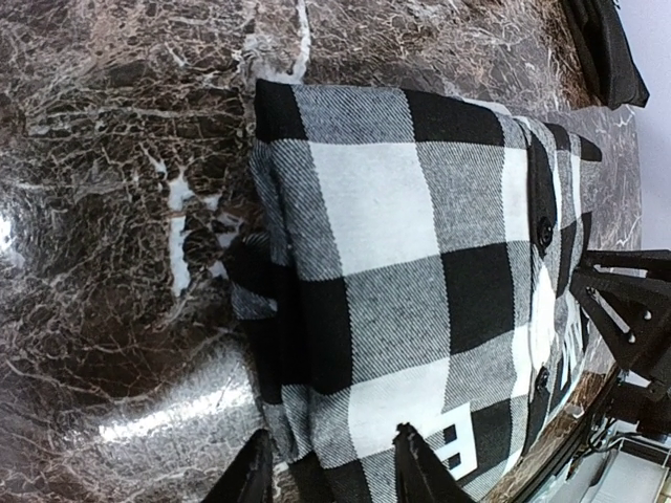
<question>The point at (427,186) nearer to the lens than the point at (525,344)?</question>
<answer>yes</answer>
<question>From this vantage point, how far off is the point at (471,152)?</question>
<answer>0.115 m</answer>
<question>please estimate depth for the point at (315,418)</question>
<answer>0.108 m</answer>
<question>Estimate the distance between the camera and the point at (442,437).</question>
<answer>0.123 m</answer>
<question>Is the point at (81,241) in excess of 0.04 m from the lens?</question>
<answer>yes</answer>
